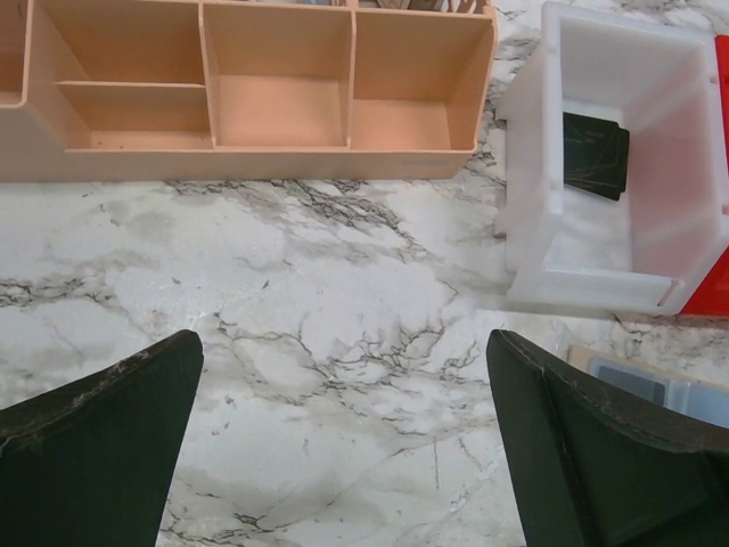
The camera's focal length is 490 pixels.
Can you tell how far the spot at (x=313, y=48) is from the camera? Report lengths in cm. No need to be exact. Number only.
30

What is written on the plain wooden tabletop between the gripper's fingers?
The surface between the fingers isn't wooden; it has a white and grey marble pattern, and nothing is written on it.

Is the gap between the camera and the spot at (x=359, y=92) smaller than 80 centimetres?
Yes.

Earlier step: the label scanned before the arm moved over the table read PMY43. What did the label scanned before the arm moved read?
The scanned label read PMY43.

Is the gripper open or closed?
Open

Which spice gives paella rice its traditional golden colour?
Saffron

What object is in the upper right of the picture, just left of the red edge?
A white plastic bin

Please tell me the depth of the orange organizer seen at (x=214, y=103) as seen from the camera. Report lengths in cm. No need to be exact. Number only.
29

